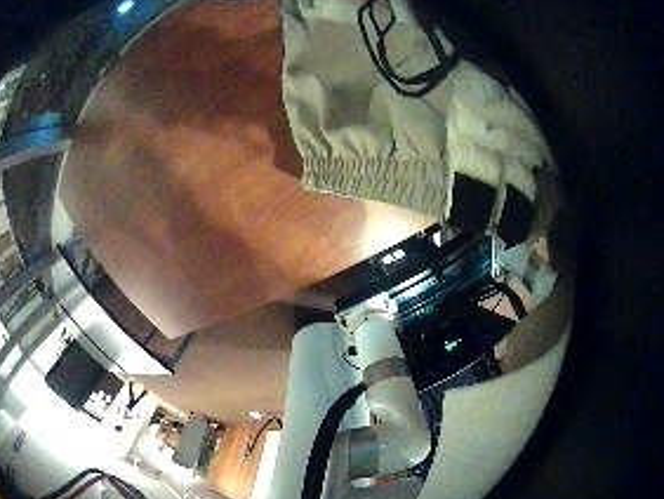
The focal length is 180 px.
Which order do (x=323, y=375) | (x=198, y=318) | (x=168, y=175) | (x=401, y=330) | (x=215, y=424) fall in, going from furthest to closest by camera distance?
(x=215, y=424), (x=323, y=375), (x=401, y=330), (x=198, y=318), (x=168, y=175)

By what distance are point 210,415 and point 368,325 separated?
5.27 meters

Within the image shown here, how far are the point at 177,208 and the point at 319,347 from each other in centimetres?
106.3

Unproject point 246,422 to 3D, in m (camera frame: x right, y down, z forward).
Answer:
(-1.577, 4.072, 2.582)

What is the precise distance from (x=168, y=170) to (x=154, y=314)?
389 millimetres

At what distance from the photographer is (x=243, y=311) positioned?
31.1cm

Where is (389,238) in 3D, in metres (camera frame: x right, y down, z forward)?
(0.092, -0.017, 0.292)

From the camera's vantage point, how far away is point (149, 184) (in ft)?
0.59

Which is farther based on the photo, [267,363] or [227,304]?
[267,363]

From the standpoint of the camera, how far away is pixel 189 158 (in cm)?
18.8

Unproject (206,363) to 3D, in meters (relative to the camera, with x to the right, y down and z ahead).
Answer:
(-1.390, 1.386, 1.444)

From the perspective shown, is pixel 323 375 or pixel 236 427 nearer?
pixel 323 375

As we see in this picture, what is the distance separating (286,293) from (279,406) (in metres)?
3.00

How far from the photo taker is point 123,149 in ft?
0.46

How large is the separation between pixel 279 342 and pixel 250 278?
1356 mm

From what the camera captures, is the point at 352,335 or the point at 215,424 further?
the point at 215,424

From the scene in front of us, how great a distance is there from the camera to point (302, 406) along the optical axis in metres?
0.68

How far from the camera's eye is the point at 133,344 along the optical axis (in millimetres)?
335

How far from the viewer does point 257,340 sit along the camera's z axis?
1328 millimetres

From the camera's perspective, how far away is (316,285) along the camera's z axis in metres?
1.17

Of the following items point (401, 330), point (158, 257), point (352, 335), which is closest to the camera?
point (158, 257)

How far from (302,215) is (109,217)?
413mm

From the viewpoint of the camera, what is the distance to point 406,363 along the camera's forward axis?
300 millimetres
